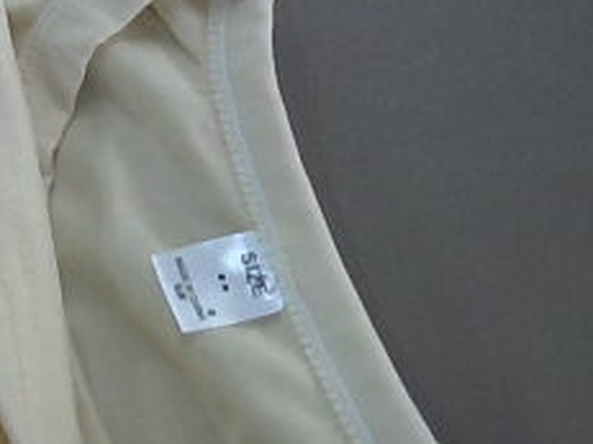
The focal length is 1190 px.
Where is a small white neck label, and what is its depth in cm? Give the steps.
Pixel: (219, 281)
Edges: (166, 295), (271, 269)
Size in the image = sqrt((271 - 166)^2 + (295 - 269)^2) = 108 px
Real size ≈ 2.4 cm
Distance = focal length * real size / size in the image = 1190 * 2.4 / 108 = 26.4 cm
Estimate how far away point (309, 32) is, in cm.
29.1
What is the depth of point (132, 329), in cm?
26.9
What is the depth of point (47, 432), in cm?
25.5
